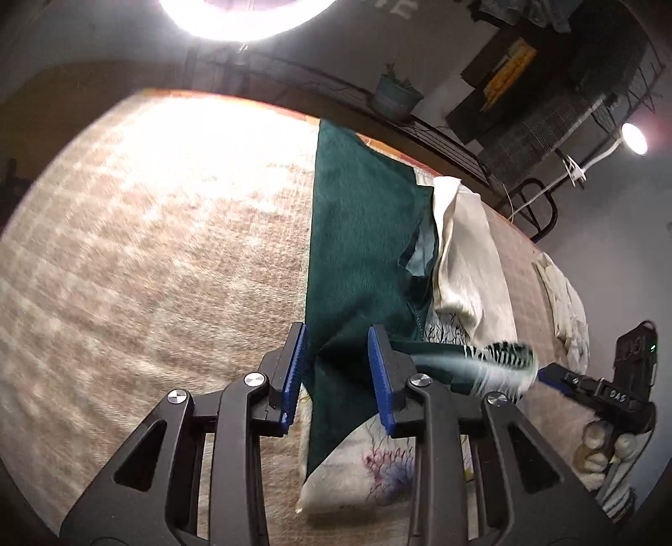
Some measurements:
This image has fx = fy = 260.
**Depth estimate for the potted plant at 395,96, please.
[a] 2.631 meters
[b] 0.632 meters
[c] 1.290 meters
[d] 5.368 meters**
[b] 0.632 meters

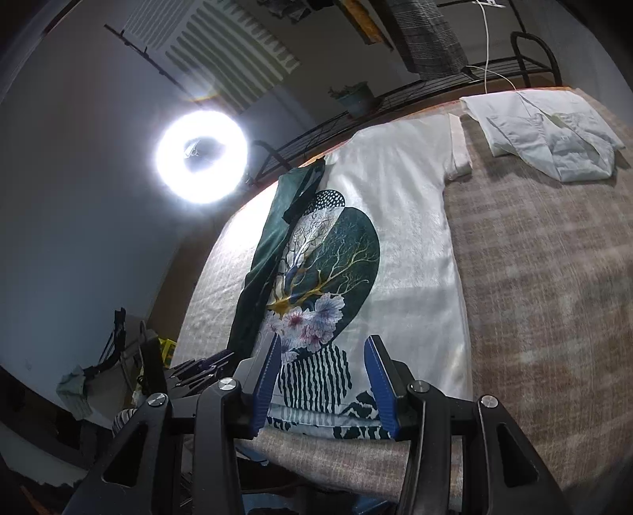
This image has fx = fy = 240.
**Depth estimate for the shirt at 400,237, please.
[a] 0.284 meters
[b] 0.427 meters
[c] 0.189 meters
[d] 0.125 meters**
[a] 0.284 meters

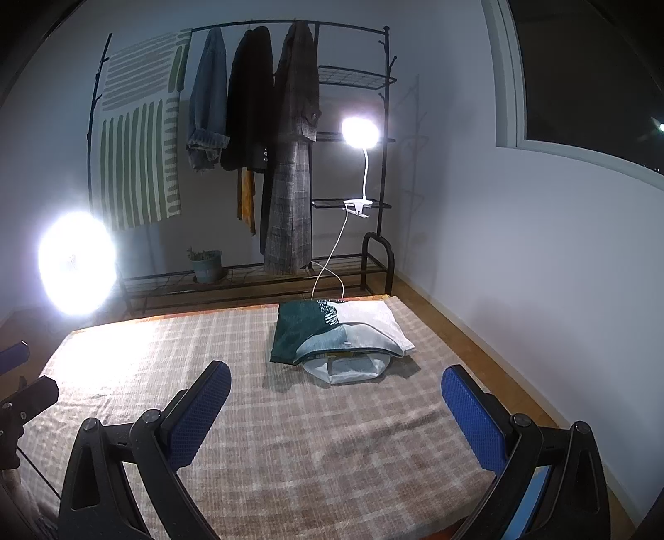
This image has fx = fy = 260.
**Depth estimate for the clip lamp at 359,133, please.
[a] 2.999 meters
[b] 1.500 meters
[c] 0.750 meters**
[c] 0.750 meters

